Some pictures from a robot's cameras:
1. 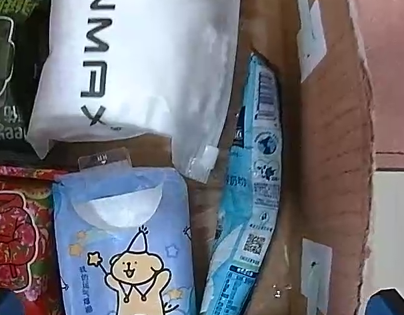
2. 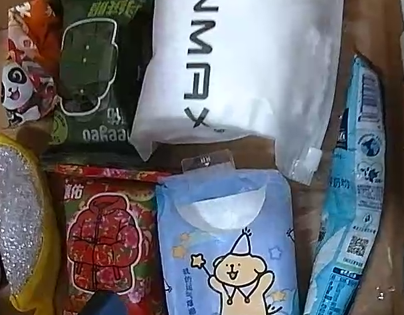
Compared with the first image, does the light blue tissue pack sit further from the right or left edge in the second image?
left
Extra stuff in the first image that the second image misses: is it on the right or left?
right
